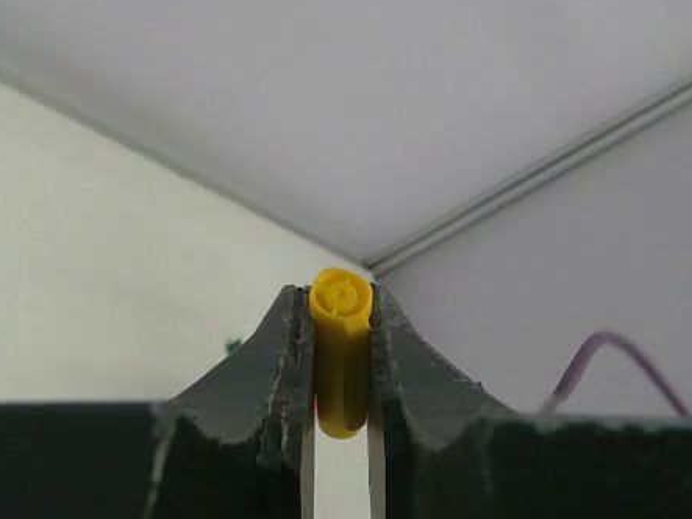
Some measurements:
**Question:** Tell me if the point at (x=221, y=189) is nearer to the camera than 500 mm. Answer in JSON.
**Answer:** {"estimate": false}

**Question:** Tell me if the point at (x=239, y=64) is nearer to the camera than 900 mm. Answer in JSON.
**Answer:** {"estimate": true}

**Question:** Tell me if the small yellow pen cap at (x=341, y=360) is nearer to the camera than 200 mm. Answer in JSON.
**Answer:** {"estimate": true}

**Question:** Tell me if the point at (x=27, y=321) is nearer to the camera than 800 mm. Answer in JSON.
**Answer:** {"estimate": true}

**Question:** Tell me if the point at (x=58, y=221) is nearer to the camera than 210 mm. Answer in JSON.
**Answer:** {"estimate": false}

**Question:** Tell me if the point at (x=161, y=224) is nearer to the camera than 200 mm. Answer in JSON.
**Answer:** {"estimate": false}

